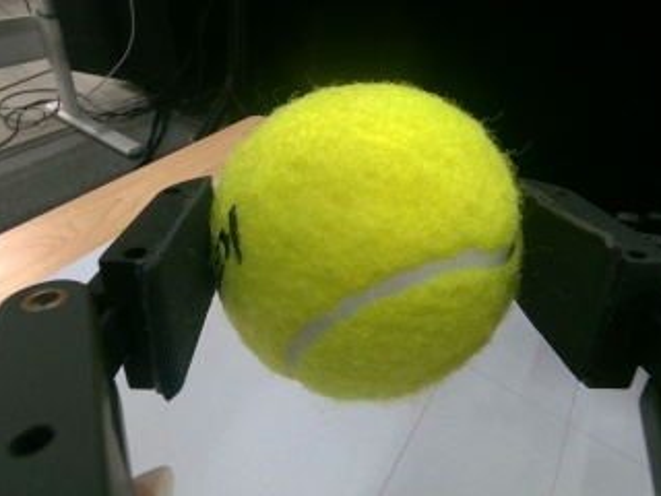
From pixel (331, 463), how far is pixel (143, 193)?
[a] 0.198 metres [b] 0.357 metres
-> [b]
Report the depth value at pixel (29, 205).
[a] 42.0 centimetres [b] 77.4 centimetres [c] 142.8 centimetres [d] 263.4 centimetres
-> [c]
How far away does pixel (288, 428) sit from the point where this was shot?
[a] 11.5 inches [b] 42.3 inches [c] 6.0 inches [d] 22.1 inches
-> [a]
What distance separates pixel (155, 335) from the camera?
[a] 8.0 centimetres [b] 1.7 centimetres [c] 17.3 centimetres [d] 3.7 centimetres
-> [a]
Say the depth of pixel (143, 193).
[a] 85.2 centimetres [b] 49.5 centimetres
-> [b]
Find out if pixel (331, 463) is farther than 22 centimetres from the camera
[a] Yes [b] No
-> [a]
